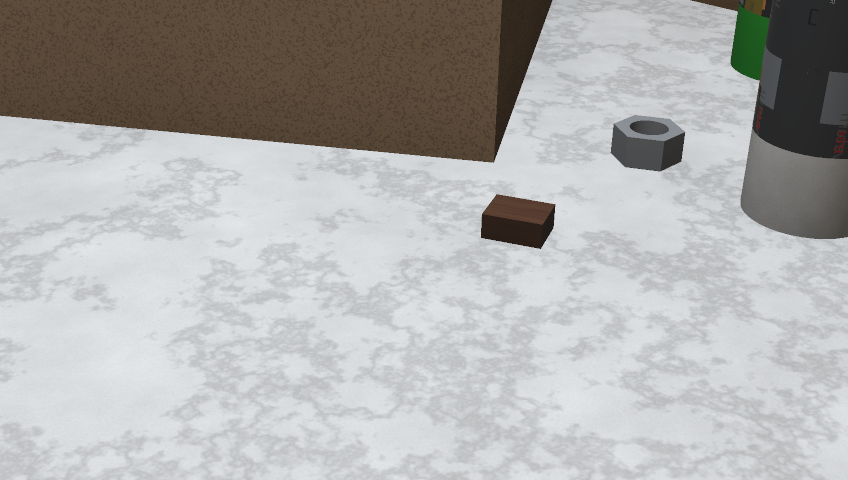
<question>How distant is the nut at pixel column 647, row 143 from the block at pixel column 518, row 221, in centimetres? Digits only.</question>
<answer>11.1</answer>
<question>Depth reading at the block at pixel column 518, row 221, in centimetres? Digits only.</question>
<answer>50.6</answer>
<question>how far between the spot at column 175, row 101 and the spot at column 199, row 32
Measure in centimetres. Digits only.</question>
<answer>4.3</answer>
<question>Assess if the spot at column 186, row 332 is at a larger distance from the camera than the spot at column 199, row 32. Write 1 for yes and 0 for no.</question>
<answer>0</answer>
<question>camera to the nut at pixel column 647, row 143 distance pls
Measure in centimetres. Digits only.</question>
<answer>58.0</answer>
